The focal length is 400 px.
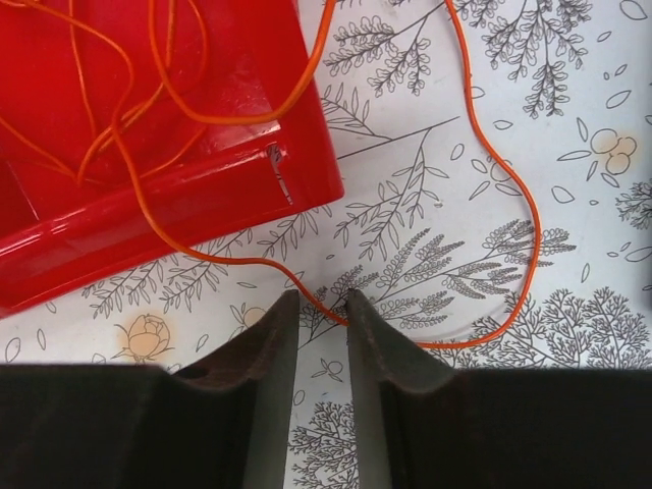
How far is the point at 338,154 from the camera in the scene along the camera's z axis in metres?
0.142

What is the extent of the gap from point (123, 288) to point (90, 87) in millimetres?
73

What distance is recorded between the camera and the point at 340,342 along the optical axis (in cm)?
15.7

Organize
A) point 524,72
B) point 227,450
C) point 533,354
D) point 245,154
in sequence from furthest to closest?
point 533,354 → point 524,72 → point 245,154 → point 227,450

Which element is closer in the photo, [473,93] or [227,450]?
[227,450]

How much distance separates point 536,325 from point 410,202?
0.230 feet

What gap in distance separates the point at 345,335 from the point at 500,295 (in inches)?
2.41

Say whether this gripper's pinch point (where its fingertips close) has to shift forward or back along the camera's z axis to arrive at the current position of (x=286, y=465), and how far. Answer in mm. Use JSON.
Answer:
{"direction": "forward", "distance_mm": 20}

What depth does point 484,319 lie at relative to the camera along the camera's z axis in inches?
6.07

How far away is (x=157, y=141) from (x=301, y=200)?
0.205 feet

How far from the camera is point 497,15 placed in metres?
0.132

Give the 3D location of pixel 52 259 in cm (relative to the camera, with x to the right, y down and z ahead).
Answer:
(-7.5, 0.3, 10.9)

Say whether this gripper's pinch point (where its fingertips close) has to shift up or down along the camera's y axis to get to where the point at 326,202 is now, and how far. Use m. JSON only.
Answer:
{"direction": "up", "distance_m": 0.032}

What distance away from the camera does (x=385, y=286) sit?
0.152m

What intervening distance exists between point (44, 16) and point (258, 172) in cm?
9.8

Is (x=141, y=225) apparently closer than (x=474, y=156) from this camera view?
Yes

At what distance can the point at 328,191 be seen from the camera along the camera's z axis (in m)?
0.109

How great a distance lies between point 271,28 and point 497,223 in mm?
110

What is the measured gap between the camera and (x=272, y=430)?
0.258ft

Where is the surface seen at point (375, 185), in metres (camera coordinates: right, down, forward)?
(0.018, -0.023, 0.144)

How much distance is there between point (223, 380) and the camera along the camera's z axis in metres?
0.069

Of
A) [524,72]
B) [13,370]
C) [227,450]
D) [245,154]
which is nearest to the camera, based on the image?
[13,370]

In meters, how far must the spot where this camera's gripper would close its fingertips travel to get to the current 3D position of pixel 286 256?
0.021

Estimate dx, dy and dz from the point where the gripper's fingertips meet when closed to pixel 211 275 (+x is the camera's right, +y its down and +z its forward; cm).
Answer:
(-4.2, -0.9, 0.3)

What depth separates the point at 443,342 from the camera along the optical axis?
0.156 m

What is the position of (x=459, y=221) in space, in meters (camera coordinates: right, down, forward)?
(0.049, -0.010, 0.146)
